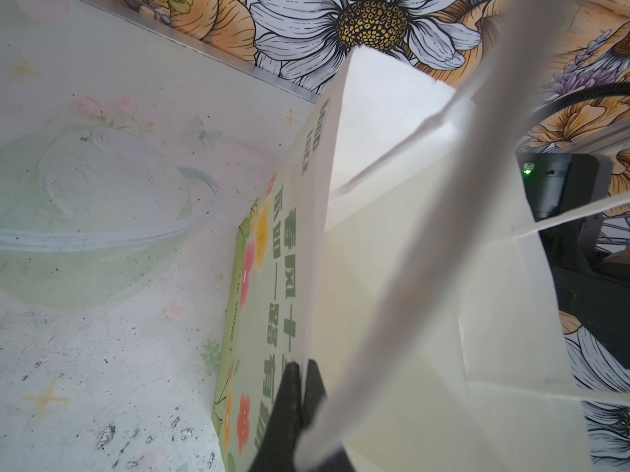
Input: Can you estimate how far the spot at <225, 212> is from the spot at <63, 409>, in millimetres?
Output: 234 millimetres
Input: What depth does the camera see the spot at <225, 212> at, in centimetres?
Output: 34.6 centimetres
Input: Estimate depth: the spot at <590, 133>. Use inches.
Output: 23.6 inches
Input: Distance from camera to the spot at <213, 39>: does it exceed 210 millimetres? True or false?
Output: true
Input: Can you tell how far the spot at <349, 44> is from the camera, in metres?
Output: 0.418 metres
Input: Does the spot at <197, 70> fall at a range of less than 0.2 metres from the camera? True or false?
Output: false
